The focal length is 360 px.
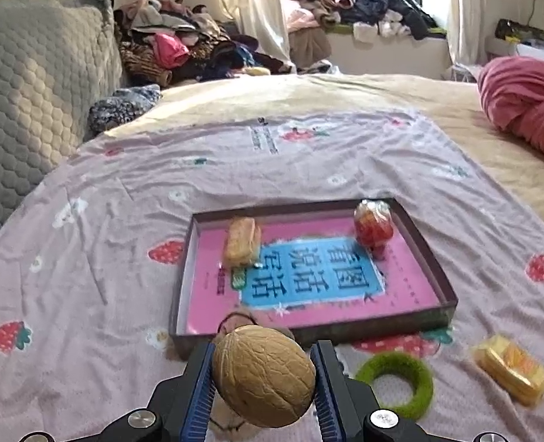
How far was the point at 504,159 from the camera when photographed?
72.6 centimetres

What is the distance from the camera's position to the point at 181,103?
1.314 metres

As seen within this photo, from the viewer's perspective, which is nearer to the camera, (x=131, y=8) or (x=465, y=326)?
(x=465, y=326)

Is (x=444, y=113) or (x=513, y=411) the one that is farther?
(x=444, y=113)

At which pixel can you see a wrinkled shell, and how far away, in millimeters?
(264, 377), 94 millimeters

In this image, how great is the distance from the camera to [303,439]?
258 mm

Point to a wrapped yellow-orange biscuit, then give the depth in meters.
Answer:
[242, 241], 0.461 meters

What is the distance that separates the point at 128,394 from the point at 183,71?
1.748 metres

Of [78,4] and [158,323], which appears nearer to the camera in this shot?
[158,323]

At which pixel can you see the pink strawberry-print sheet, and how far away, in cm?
(85,301), 41.5 cm

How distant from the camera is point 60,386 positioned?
29.9 cm

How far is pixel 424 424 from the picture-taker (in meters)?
0.252

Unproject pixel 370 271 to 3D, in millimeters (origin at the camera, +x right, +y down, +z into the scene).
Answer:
(123, 62, 436)

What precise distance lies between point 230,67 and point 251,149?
1.305 m

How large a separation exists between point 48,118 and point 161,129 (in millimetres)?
365

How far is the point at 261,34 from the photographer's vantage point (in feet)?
7.433

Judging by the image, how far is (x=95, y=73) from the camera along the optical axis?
1236mm

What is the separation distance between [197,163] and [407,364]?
1.862ft

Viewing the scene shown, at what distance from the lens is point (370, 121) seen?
0.912 m

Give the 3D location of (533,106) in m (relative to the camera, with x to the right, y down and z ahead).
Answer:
(0.685, -0.320, 0.738)
